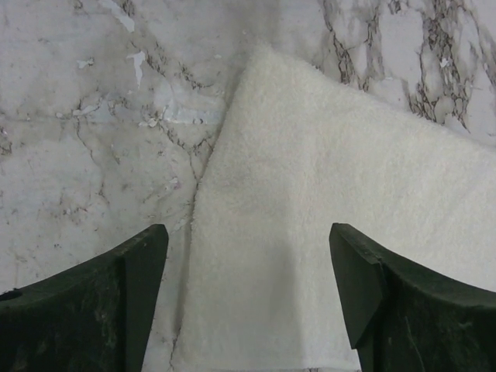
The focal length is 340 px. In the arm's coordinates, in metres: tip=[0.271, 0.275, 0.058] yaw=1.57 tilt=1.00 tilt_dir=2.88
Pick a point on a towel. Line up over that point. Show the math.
Towel: at (326, 158)
Going straight down, the gripper lands at: (223, 226)
Error right in the image ≈ 0.058 m
Error up in the image ≈ 0.039 m
Image right, in the arm's axes = (cos(yaw), sin(yaw)) = (cos(1.57), sin(1.57)) = (0.001, 1.000)
Image up, in the arm's axes = (-sin(yaw), cos(yaw)) = (-1.000, 0.001)
Move = error right × image right + error up × image up = 0.058 × (0.001, 1.000) + 0.039 × (-1.000, 0.001) = (-0.039, 0.058) m
New position = tip + move = (0.271, 0.275) + (-0.039, 0.058) = (0.232, 0.333) m
Length of the move = √((-0.039)² + 0.058²) = 0.070 m
Already lined up (within 0.02 m)? 0.070 ≥ 0.02, so no
